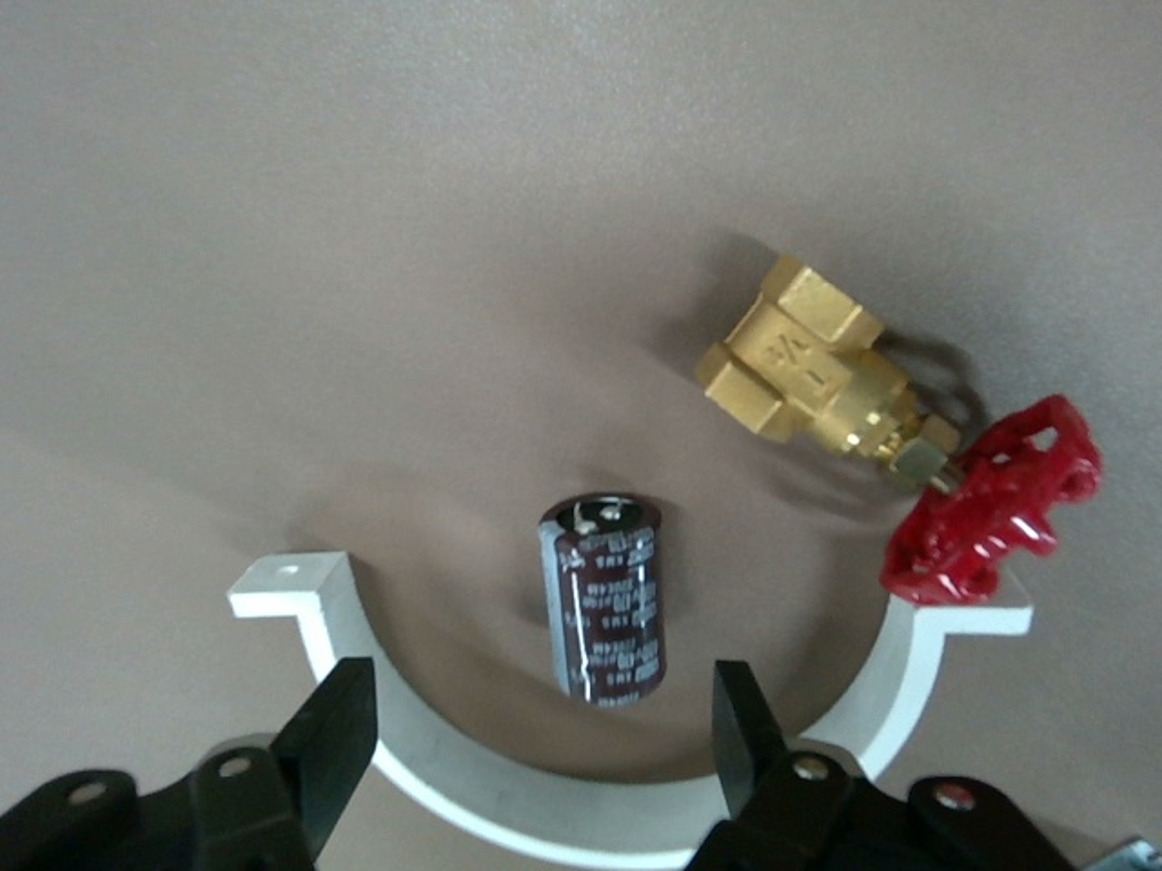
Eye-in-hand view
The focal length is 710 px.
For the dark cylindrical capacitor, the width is 0.028 meters.
